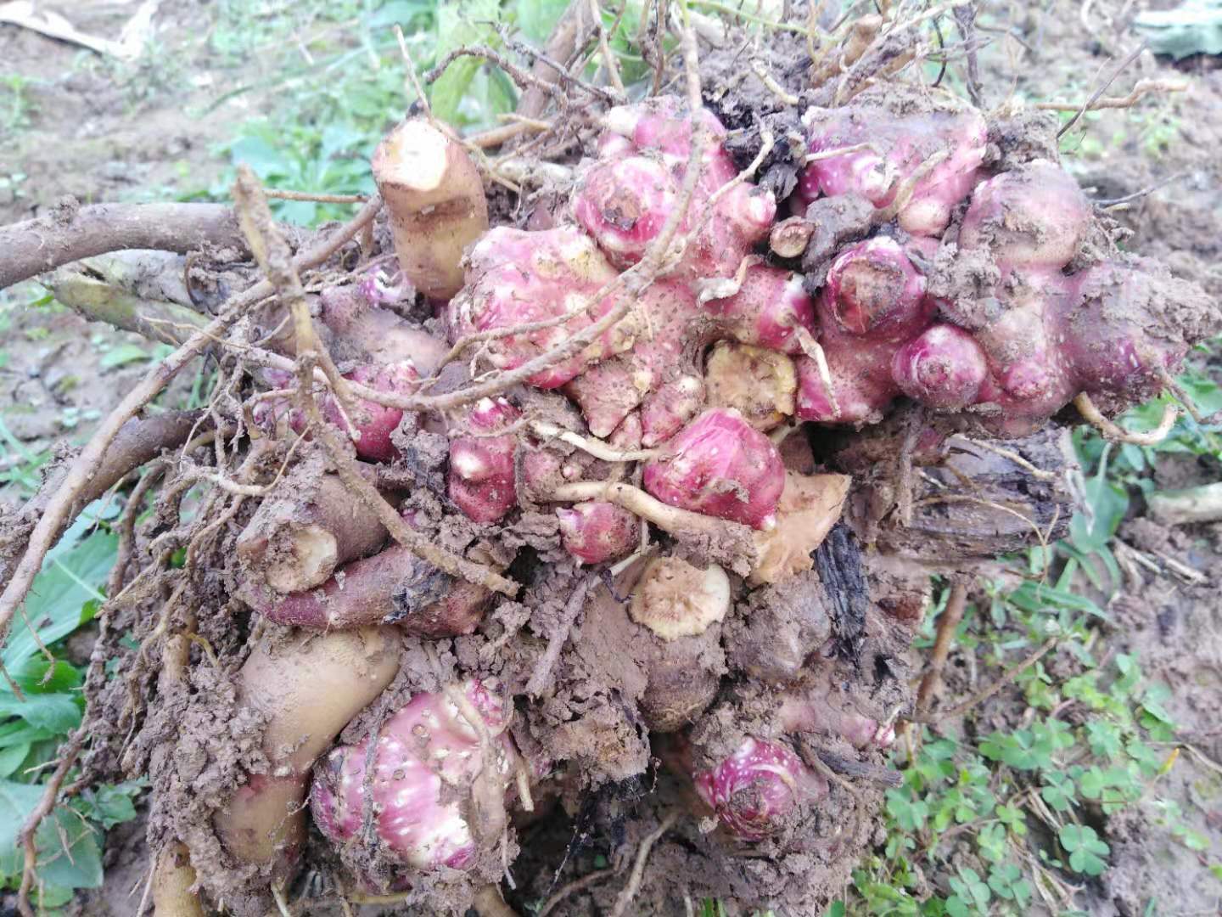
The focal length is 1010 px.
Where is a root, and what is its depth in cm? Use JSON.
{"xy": [311, 411], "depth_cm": 25.5}
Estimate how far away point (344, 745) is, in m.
0.306
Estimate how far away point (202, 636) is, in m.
0.319
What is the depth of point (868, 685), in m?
0.336
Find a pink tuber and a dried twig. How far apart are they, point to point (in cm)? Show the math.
Pink tuber: pixel (421, 780), depth ≈ 29.4 cm
Dried twig: pixel (1116, 99), depth ≈ 32.9 cm
Gap in the image plane ≈ 30.4 cm
Depth gap = 32.9 - 29.4 = 3.5 cm
Total distance = √(gap in the image plane² + depth gap²) = √(30.4² + 3.5²) = 30.6 cm
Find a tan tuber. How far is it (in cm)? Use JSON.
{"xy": [299, 730], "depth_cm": 30.1}
